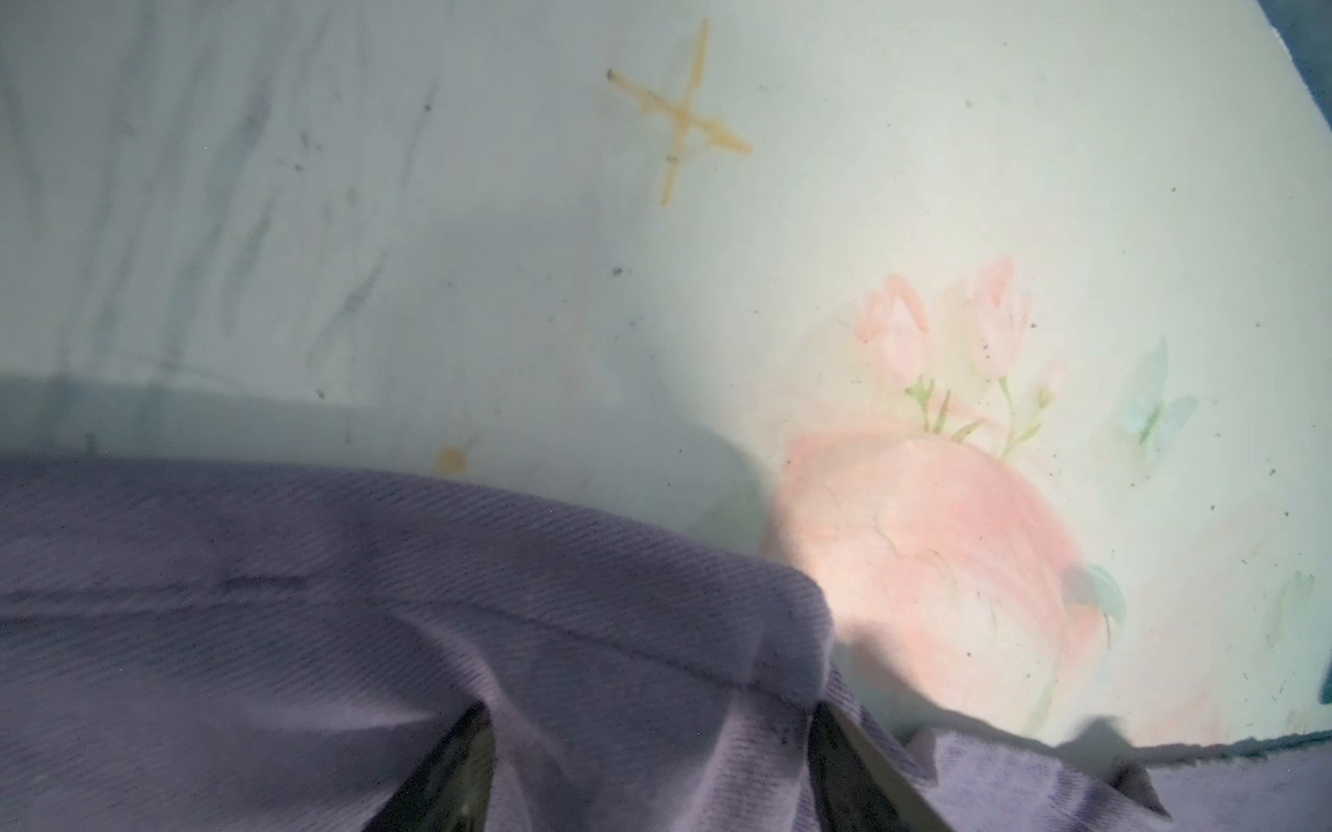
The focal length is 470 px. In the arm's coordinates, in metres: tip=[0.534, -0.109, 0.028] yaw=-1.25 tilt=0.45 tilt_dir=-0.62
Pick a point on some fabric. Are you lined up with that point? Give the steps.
Fabric: pixel (257, 628)
Spot straight below the gripper: (624, 665)
Gap right in the image: about -0.064 m
Gap up in the image: about 0.026 m
Image right, in the arm's axes = (cos(yaw), sin(yaw)) = (cos(-1.25), sin(-1.25)) = (0.315, -0.949)
Image up, in the arm's axes = (-sin(yaw), cos(yaw)) = (0.949, 0.315)
Move = gap right * image right + gap up * image up = -0.064 * (0.315, -0.949) + 0.026 * (0.949, 0.315) = (0.005, 0.069) m
New position = tip + move = (0.534, -0.109) + (0.005, 0.069) = (0.539, -0.040) m
Distance to move = sqrt(0.005^2 + 0.069^2) = 0.069 m
Lined up (within 0.02 m)? 0.069 >= 0.02, so no
